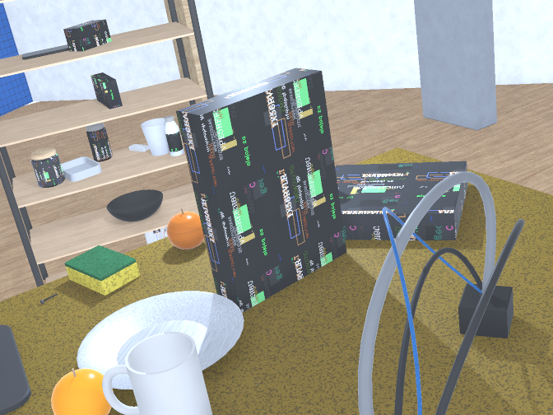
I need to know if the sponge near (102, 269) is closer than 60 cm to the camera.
no

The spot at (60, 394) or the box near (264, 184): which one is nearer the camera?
the spot at (60, 394)

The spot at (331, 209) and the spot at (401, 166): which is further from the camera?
the spot at (401, 166)

